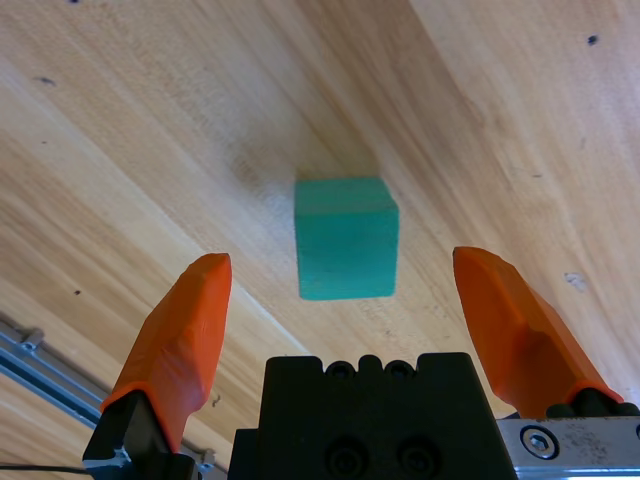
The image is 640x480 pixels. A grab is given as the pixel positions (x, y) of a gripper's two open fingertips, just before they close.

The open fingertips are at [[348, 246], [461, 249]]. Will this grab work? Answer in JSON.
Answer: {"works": false, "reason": "finger_hits_object"}

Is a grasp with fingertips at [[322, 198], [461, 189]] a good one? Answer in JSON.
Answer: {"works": false, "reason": "finger_hits_object"}

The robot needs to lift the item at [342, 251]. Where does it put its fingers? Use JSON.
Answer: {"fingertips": [[273, 231], [408, 222]]}

